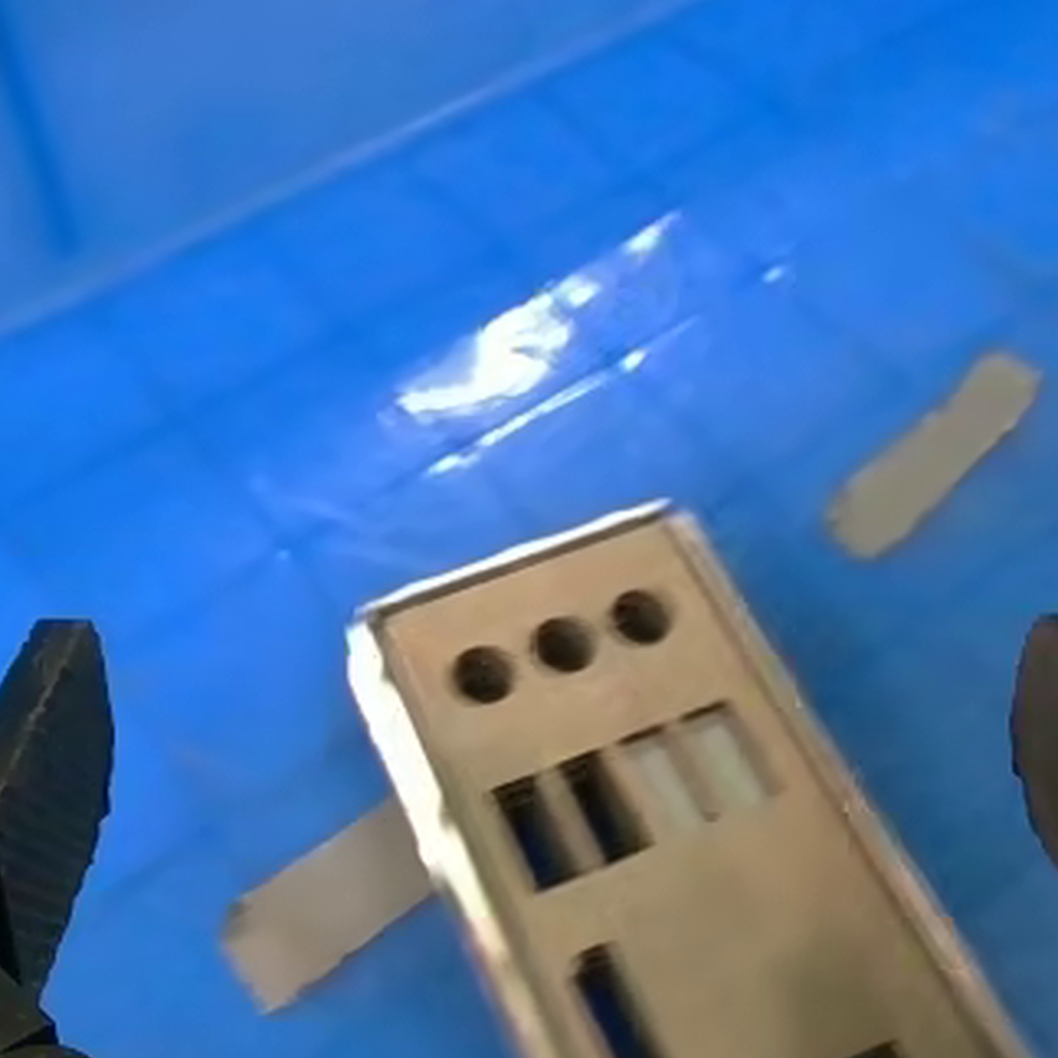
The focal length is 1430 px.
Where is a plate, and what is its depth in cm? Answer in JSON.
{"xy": [738, 908], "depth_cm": 15.0}
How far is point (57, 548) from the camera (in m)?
0.20
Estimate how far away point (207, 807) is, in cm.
17.3
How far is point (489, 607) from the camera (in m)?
0.17
